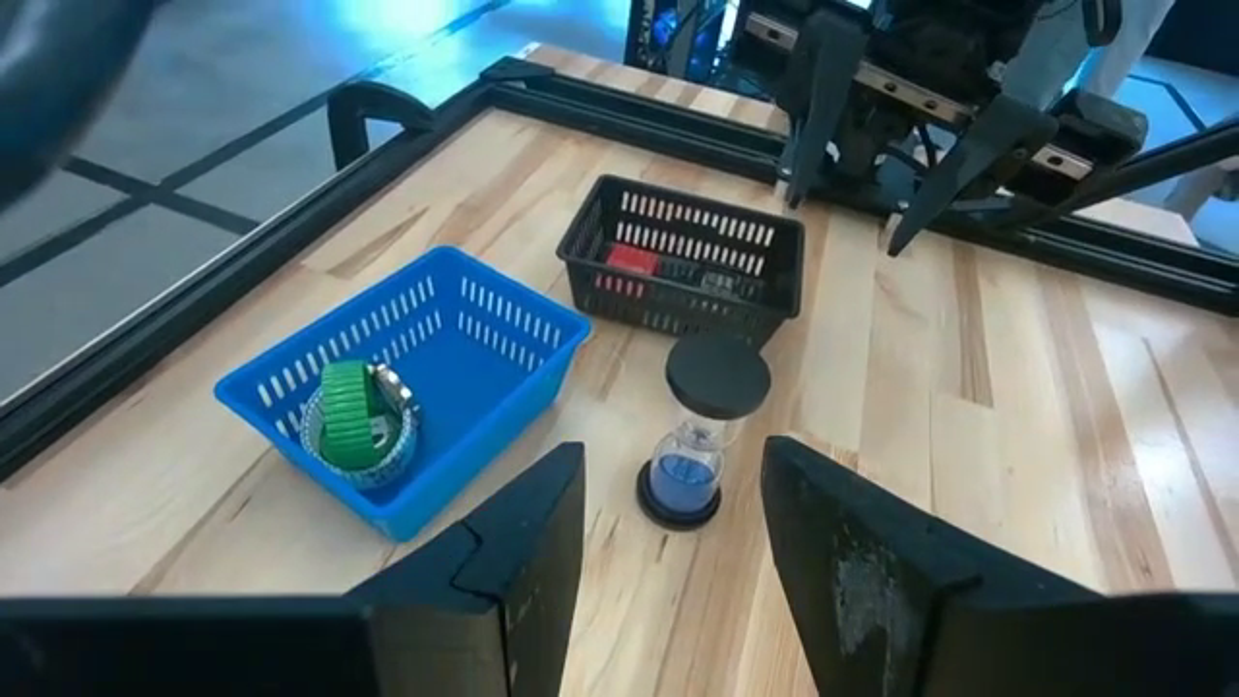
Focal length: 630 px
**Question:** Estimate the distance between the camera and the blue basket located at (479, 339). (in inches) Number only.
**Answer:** 15.6

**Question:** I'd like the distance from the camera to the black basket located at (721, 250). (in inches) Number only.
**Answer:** 18.7

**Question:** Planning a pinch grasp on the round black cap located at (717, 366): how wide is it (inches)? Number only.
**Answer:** 1.8

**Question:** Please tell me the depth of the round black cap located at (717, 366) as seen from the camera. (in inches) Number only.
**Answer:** 10.8

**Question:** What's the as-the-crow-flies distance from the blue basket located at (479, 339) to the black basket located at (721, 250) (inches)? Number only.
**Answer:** 7.7

